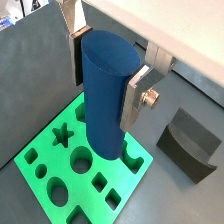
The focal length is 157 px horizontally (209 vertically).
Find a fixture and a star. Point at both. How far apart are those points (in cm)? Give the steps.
Fixture: pixel (188, 143), depth ≈ 43.1 cm
Star: pixel (63, 137), depth ≈ 42.2 cm
Difference in the image plane ≈ 34.4 cm
Depth difference = 43.1 - 42.2 = 0.9 cm
Distance = √(difference in the image plane² + depth difference²) = √(34.4² + 0.9²) = 34.4 cm
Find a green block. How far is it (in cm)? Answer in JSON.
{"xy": [57, 187], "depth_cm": 38.0}
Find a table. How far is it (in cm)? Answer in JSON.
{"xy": [182, 211], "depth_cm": 36.4}
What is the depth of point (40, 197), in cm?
32.6
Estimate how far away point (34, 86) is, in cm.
42.3
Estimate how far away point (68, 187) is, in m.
0.335
